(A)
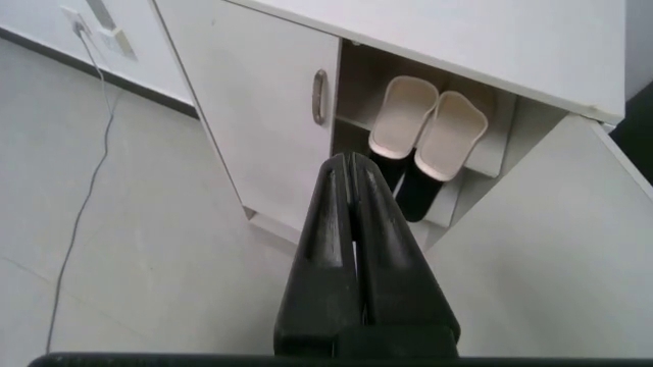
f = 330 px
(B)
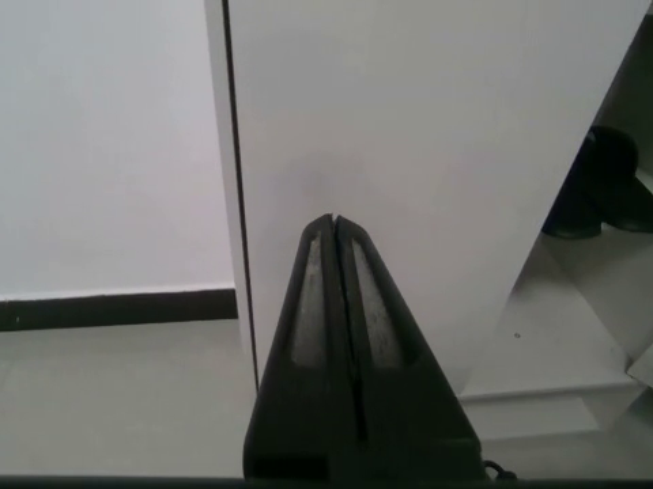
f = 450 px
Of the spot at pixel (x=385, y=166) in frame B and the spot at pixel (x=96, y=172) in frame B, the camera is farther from the spot at pixel (x=96, y=172) in frame B.
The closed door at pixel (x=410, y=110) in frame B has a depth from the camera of 0.29 m.
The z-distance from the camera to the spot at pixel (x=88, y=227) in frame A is 1.27 m.
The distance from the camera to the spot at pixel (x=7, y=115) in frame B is 0.55 m.
